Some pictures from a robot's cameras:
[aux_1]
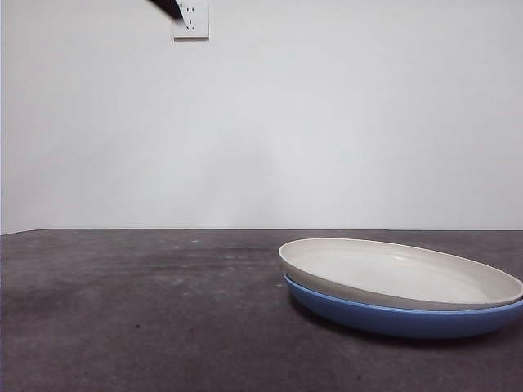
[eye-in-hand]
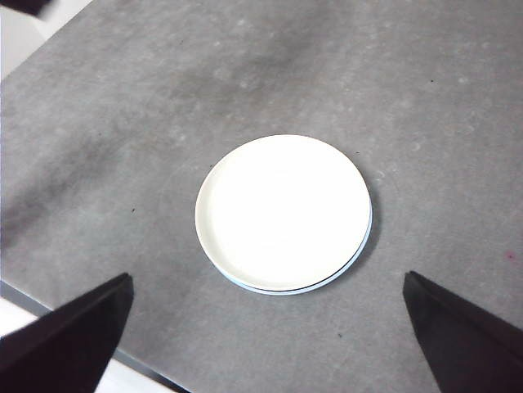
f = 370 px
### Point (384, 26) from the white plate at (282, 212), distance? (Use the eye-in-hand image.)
392 millimeters

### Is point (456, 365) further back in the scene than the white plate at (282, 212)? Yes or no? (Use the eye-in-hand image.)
no

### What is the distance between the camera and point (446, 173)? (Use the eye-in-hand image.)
447 millimeters

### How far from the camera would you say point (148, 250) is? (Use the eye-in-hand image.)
463 millimeters

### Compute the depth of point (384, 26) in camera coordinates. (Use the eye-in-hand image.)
623 millimeters

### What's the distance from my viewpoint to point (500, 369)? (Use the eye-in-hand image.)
78 millimeters

